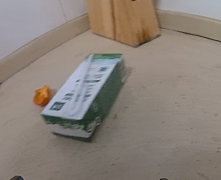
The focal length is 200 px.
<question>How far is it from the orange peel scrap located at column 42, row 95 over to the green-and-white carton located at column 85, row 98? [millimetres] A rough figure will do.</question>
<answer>102 millimeters</answer>
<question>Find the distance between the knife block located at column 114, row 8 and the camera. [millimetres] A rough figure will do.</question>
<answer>376 millimeters</answer>
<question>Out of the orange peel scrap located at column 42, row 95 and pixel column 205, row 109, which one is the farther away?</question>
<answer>the orange peel scrap located at column 42, row 95</answer>
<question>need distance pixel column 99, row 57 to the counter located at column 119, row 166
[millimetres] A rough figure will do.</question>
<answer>158 millimeters</answer>
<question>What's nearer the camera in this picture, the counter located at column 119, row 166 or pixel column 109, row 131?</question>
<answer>the counter located at column 119, row 166</answer>
